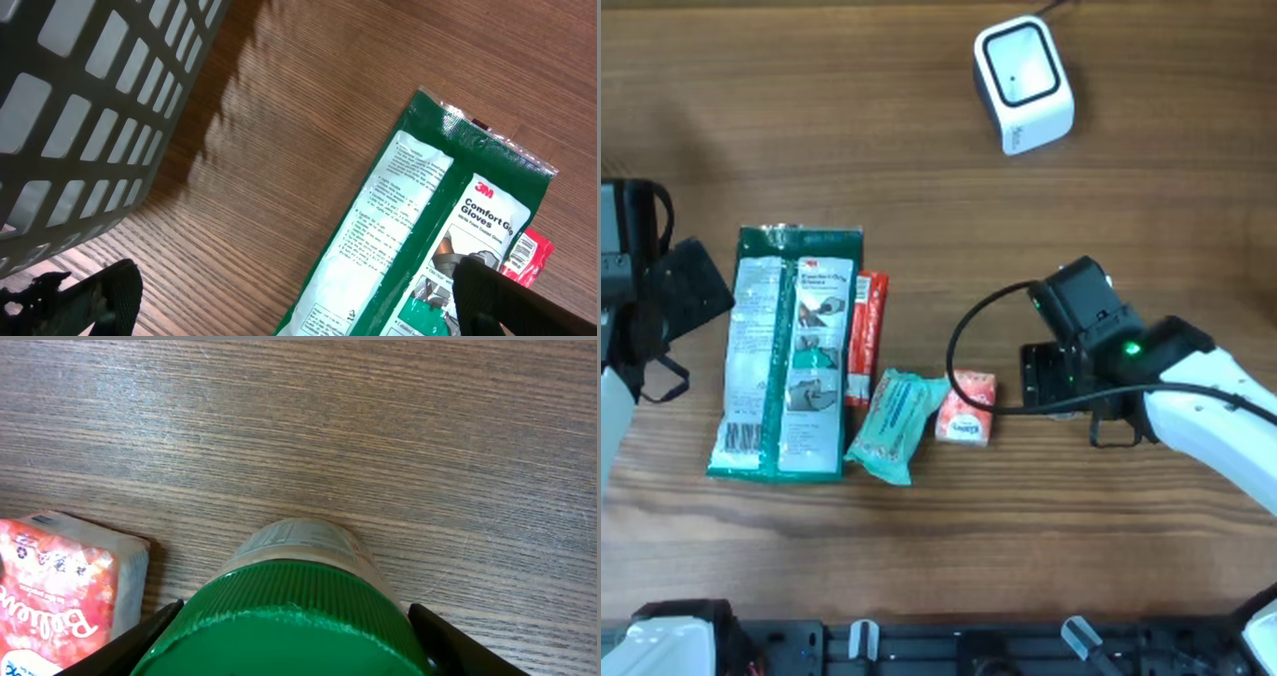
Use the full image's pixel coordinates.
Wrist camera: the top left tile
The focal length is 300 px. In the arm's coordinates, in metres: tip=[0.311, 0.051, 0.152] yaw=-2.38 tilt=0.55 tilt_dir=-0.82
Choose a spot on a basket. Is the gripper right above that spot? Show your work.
Basket: at (93, 111)
Spot straight below the gripper: (297, 225)
Error right in the image ~ -0.091 m
Error up in the image ~ 0.062 m
Image right, in the arm's axes = (cos(yaw), sin(yaw)) = (cos(-2.38), sin(-2.38)) = (-0.724, -0.690)
Image up, in the arm's axes = (-sin(yaw), cos(yaw)) = (0.690, -0.724)
Move = error right * image right + error up * image up = -0.091 * (-0.724, -0.690) + 0.062 * (0.690, -0.724) = (0.109, 0.018) m
Target = tip + move = (0.311, 0.051) + (0.109, 0.018) = (0.420, 0.069) m
Distance to move = sqrt(0.109**2 + 0.018**2) = 0.110 m
Lined up (within 0.02 m)? 0.110 >= 0.02, so no
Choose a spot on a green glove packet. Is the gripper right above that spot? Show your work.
Green glove packet: at (421, 252)
Spot straight below the gripper: (297, 225)
Error right in the image ~ 0.099 m
Error up in the image ~ -0.020 m
Image right, in the arm's axes = (cos(yaw), sin(yaw)) = (cos(-2.38), sin(-2.38)) = (-0.724, -0.690)
Image up, in the arm's axes = (-sin(yaw), cos(yaw)) = (0.690, -0.724)
Move = error right * image right + error up * image up = 0.099 * (-0.724, -0.690) + (-0.020) * (0.690, -0.724) = (-0.085, -0.054) m
Target = tip + move = (0.311, 0.051) + (-0.085, -0.054) = (0.226, -0.003) m
Distance to move = sqrt((-0.085)**2 + (-0.054)**2) = 0.101 m
Lined up (within 0.02 m)? 0.101 >= 0.02, so no
